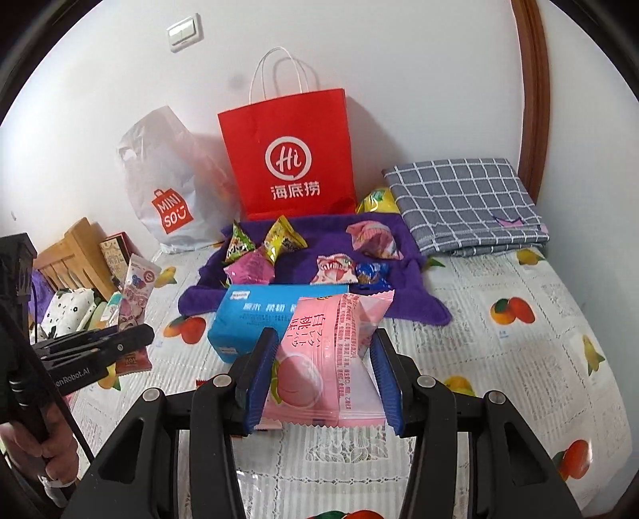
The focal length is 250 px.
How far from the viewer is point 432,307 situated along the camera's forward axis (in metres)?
0.281

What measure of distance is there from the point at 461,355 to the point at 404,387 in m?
0.227

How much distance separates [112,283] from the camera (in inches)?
24.70

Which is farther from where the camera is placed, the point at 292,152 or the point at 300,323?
the point at 292,152

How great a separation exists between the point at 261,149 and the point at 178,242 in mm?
286

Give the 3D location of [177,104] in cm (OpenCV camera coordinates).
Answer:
(-35.3, -40.1, 41.0)

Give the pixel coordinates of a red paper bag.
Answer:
(287, 155)

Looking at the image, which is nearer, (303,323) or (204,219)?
(303,323)

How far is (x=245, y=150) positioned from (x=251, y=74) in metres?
0.198

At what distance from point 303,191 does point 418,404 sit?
1.419 feet

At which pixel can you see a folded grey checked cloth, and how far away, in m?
[463,199], 0.429 m

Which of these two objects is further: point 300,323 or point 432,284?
point 432,284

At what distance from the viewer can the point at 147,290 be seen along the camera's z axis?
196mm

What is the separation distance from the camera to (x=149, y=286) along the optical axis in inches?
7.89

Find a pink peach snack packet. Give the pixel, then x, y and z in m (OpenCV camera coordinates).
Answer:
(330,359), at (0.003, 0.035, 0.095)

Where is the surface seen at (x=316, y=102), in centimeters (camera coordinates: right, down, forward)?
(-1.3, -28.0, 33.8)

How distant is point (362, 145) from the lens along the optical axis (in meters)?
0.487

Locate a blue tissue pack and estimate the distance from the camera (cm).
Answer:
[255,316], 25.8 cm

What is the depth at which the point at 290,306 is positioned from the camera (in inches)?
10.36

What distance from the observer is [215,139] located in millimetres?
477

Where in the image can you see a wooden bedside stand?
(72,255)

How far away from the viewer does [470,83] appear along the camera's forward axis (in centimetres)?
35.4

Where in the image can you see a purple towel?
(312,239)
